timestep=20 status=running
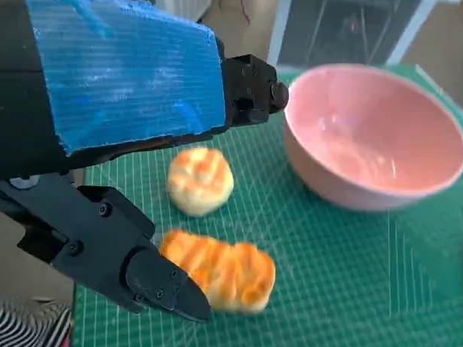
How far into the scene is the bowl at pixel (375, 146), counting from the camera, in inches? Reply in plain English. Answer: Its depth is about 15.9 inches.
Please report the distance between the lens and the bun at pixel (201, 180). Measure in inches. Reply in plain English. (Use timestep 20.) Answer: Around 12.7 inches.
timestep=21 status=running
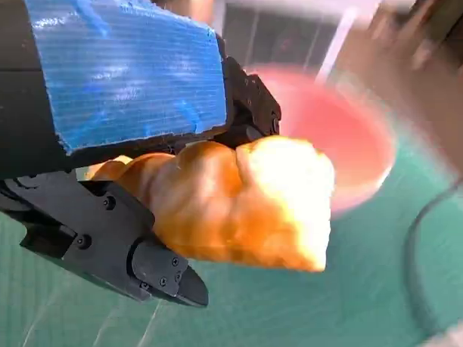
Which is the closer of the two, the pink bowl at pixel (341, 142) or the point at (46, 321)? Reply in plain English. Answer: It's the point at (46, 321).
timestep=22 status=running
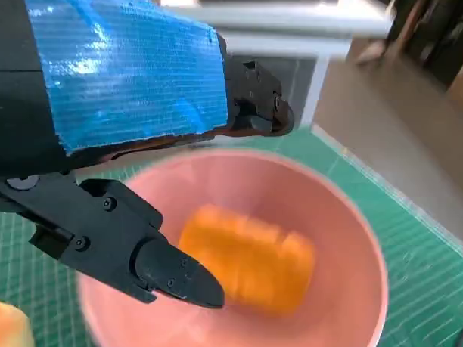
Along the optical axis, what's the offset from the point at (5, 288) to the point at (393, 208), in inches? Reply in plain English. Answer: 4.5 inches.
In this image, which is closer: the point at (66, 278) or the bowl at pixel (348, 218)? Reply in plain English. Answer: The bowl at pixel (348, 218) sits closer.
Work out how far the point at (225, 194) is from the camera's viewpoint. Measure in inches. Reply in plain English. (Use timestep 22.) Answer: The camera is 11.5 inches from the point at (225, 194).
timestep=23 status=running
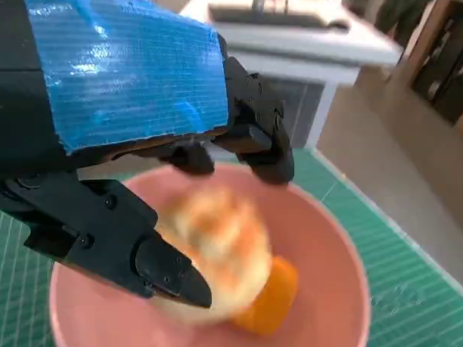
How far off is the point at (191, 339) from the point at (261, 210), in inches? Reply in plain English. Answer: About 4.8 inches, straight-line.
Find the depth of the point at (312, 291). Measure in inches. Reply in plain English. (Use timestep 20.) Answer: About 11.7 inches.
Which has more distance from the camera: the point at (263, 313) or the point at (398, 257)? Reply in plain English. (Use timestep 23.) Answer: The point at (398, 257) is the more distant one.
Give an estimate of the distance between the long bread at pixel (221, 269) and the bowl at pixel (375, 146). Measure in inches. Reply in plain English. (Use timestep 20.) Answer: It comes to 10.9 inches.
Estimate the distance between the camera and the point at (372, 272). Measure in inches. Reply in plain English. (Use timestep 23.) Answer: 12.1 inches or so.
